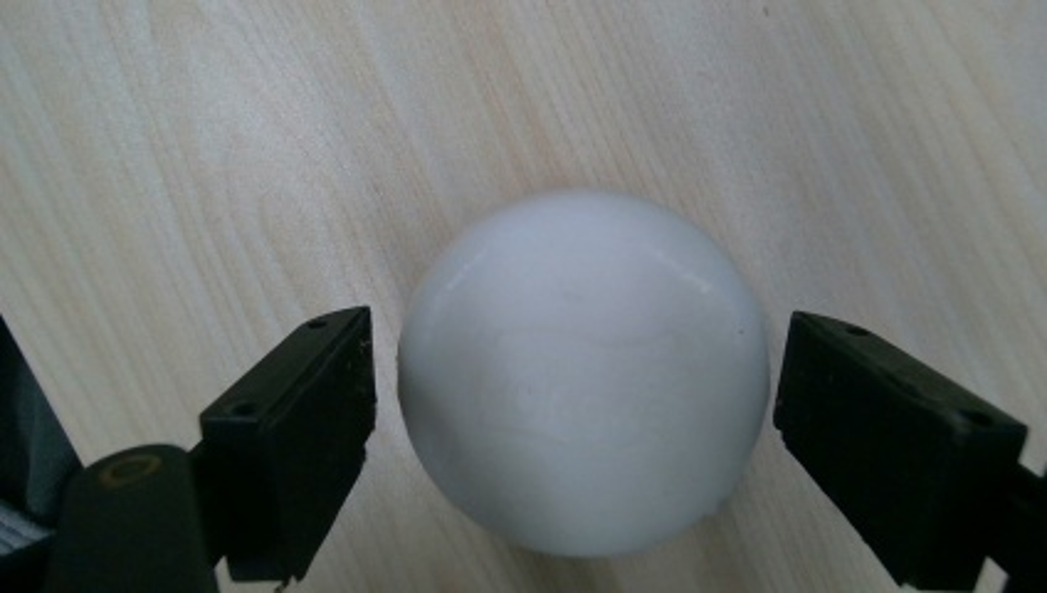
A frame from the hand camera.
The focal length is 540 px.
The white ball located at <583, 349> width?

about 62 mm

